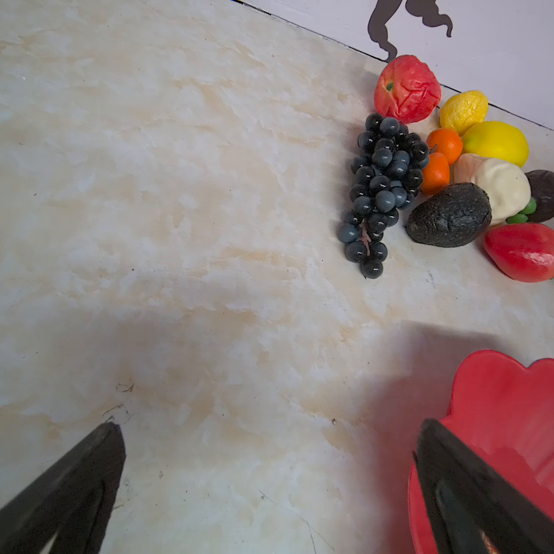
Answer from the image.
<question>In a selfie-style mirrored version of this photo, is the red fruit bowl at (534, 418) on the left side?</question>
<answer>Yes.</answer>
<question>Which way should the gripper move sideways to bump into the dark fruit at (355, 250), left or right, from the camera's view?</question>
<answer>Right.</answer>
